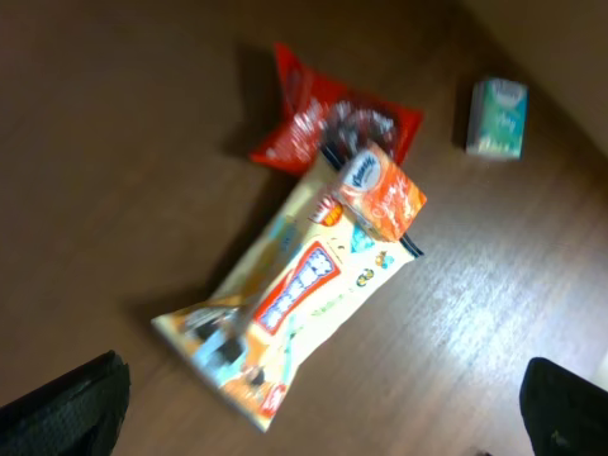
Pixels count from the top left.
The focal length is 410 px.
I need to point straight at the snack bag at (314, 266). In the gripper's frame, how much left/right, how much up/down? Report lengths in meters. 0.009 to the left and 0.105 down
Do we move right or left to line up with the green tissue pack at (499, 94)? right
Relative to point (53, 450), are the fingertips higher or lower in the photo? higher
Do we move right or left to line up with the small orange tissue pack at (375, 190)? right
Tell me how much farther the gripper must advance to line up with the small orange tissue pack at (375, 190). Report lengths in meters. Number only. 0.255
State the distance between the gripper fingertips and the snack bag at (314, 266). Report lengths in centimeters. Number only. 25.7
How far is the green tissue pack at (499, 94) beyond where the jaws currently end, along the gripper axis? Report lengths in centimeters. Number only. 37.1
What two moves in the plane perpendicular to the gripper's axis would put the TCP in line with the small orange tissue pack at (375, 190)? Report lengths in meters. 0.042 to the right and 0.044 down
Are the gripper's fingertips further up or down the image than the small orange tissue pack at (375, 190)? down
